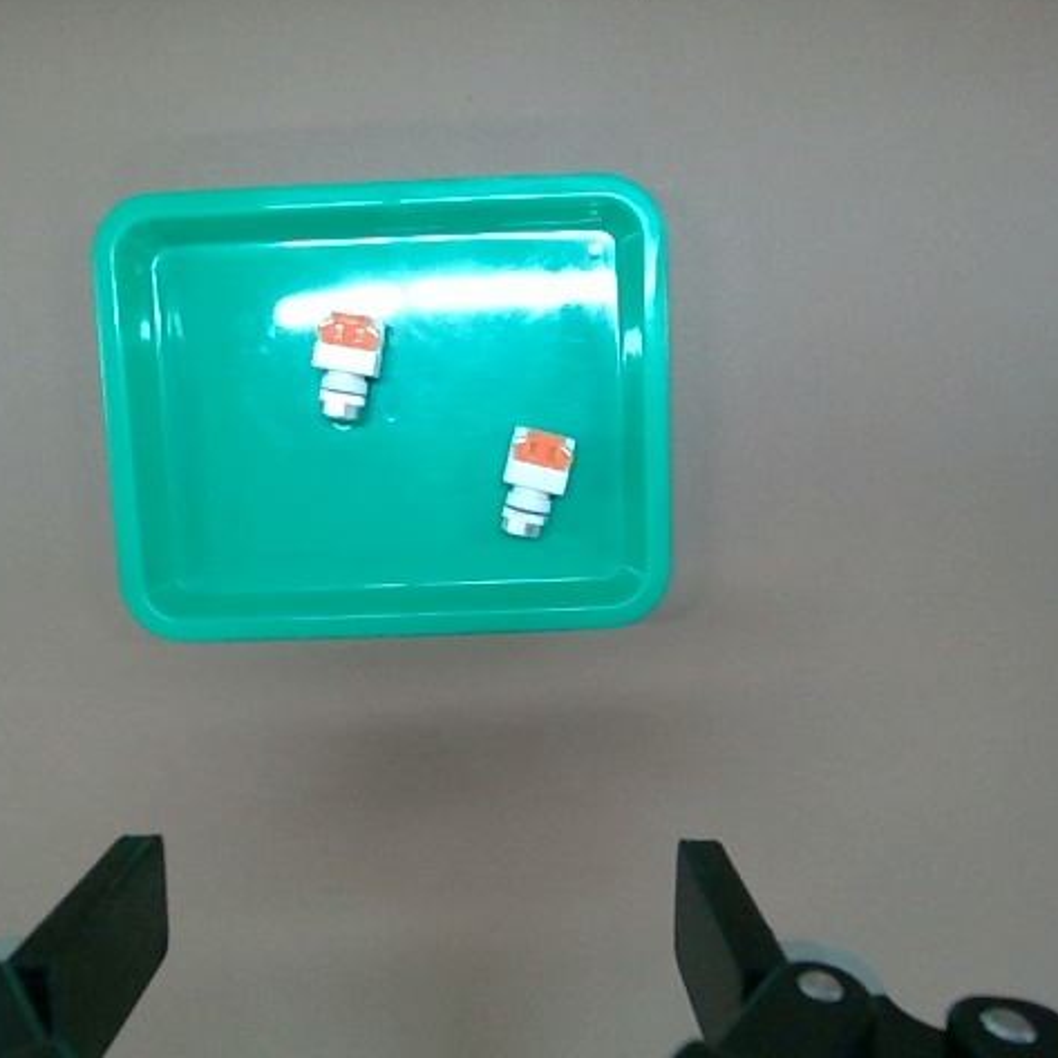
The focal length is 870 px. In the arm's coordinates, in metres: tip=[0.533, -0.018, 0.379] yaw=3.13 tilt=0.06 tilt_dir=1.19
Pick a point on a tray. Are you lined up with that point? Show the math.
Tray: at (271, 520)
Going straight down, the gripper lands at: (476, 542)
Gap right in the picture: about -0.129 m
Gap up in the picture: about 0.016 m
Picture right, in the arm's axes = (cos(yaw), sin(yaw)) = (cos(3.13), sin(3.13)) = (-1.000, 0.012)
Picture up, in the arm's axes = (-sin(yaw), cos(yaw)) = (-0.012, -1.000)
Move = gap right * picture right + gap up * picture up = -0.129 * (-1.000, 0.012) + 0.016 * (-0.012, -1.000) = (0.129, -0.018) m
Goal = tip + move = (0.533, -0.018) + (0.129, -0.018) = (0.662, -0.036) m
Length of the move = sqrt(0.129^2 + (-0.018)^2) = 0.130 m
Lined up (within 0.02 m)? 0.130 >= 0.02, so no
